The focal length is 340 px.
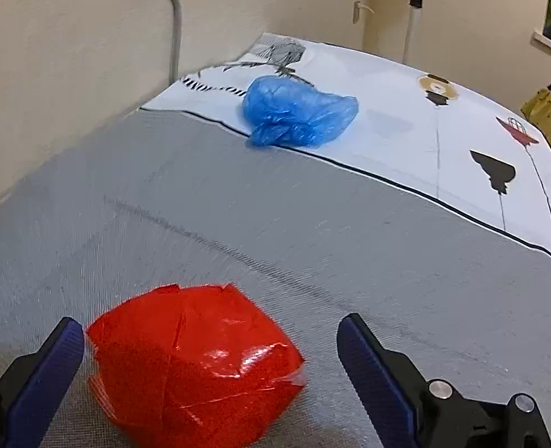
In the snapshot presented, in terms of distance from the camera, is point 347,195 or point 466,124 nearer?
point 347,195

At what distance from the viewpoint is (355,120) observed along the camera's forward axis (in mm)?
325

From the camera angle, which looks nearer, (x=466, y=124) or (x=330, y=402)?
(x=330, y=402)

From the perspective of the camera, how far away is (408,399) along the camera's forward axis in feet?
0.236

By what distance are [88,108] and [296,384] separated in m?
0.277

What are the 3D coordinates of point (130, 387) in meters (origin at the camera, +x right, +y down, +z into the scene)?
(-0.047, 0.056, 0.099)

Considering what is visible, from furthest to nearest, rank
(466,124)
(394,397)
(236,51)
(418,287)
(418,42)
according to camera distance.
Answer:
(418,42) > (236,51) > (466,124) > (418,287) > (394,397)

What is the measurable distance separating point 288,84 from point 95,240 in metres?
0.213

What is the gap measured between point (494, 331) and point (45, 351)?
8.42 inches

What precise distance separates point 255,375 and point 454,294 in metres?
0.134

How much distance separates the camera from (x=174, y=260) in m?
0.176

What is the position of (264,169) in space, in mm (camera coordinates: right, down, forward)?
(-8, -39, 245)

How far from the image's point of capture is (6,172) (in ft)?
0.661

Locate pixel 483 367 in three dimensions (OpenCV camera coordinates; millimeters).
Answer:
(114, 73, 145)

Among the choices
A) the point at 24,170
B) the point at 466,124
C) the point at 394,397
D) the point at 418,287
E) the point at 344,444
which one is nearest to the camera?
the point at 394,397

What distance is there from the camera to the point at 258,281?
0.173 m

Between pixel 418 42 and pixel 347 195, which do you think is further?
pixel 418 42

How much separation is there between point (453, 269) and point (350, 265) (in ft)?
0.237

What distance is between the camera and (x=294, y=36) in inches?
24.65

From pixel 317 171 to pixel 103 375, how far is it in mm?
199

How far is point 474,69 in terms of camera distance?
1176 mm

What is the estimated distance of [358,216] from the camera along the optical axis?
219mm

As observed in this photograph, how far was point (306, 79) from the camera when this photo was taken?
0.394 m
